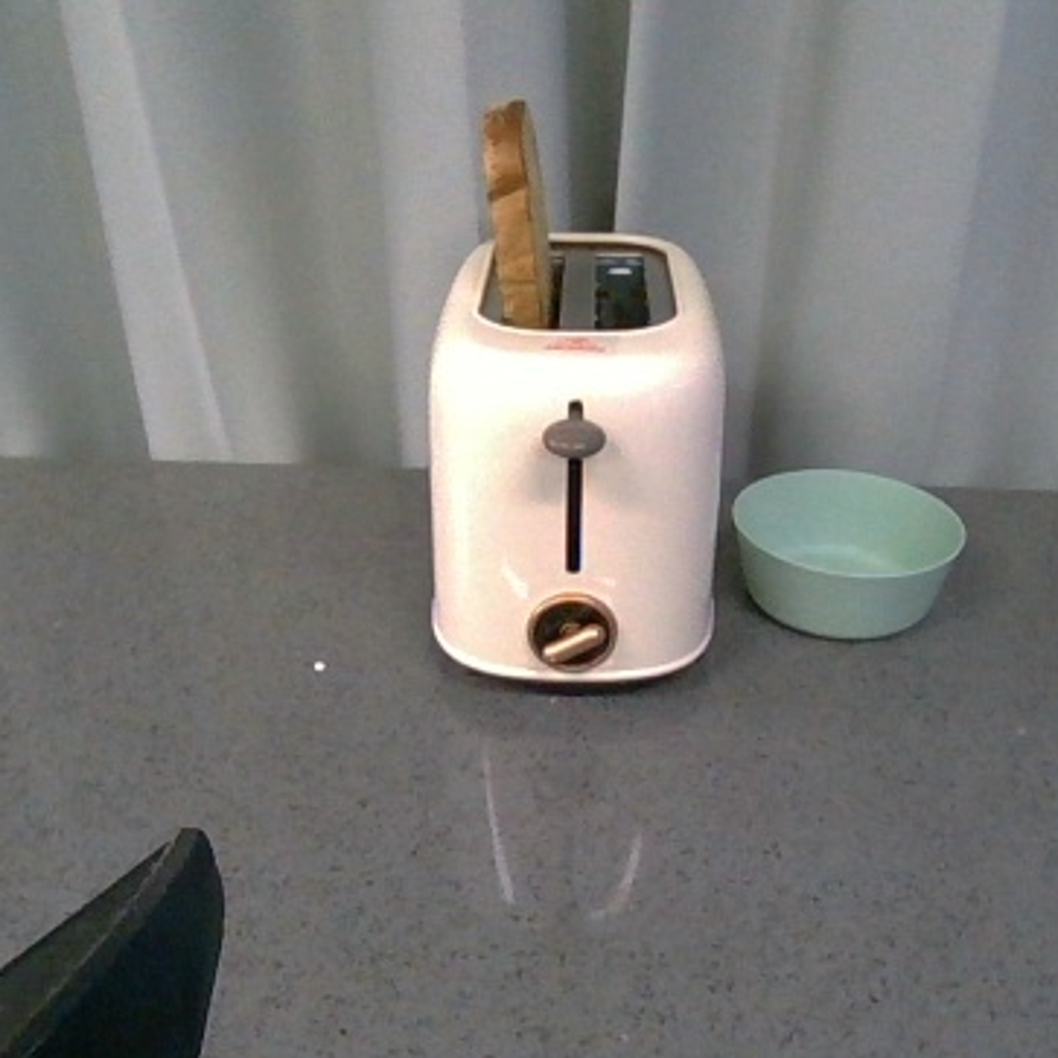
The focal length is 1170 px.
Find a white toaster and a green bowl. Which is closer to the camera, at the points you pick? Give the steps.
White toaster: at (578, 476), depth ≈ 46.9 cm
Green bowl: at (849, 549), depth ≈ 66.2 cm
Depths: 46.9 < 66.2
Closer: white toaster
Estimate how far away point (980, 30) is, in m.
0.601
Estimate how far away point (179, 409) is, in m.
0.751
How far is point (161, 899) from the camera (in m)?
0.088
